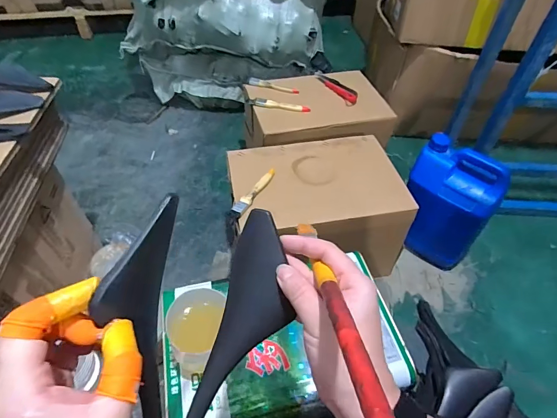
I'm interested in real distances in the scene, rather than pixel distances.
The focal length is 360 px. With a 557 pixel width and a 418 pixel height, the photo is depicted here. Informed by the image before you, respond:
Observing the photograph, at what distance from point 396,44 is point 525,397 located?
922mm

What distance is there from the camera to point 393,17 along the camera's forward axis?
1.043m

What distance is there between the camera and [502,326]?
817mm

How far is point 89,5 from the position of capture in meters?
1.548

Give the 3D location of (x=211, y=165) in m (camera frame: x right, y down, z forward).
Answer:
(-0.206, -0.135, 1.111)

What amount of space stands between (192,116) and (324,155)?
67.1 centimetres

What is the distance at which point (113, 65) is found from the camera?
1.477 meters

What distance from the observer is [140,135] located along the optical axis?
1216mm

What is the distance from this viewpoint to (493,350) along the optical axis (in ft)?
2.557

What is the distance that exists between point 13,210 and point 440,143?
795mm

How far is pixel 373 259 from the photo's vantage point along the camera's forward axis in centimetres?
78.2

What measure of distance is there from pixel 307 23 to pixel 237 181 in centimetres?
64.4

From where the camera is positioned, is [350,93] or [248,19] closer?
[350,93]

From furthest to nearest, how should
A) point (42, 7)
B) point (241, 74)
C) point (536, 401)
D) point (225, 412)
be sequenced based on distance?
point (42, 7), point (241, 74), point (536, 401), point (225, 412)

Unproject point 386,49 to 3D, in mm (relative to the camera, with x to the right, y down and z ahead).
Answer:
(329, -483, 1086)

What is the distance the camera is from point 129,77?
4.701 feet

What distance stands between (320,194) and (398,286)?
0.326 metres

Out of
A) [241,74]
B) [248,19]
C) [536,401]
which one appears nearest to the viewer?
[536,401]

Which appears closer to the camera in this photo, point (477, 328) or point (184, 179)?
point (477, 328)

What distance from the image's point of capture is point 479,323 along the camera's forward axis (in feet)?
2.664

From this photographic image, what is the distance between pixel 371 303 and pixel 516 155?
50.32 inches

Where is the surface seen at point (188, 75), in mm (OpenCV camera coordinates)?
(-312, -466, 1247)

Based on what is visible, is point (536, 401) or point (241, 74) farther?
point (241, 74)
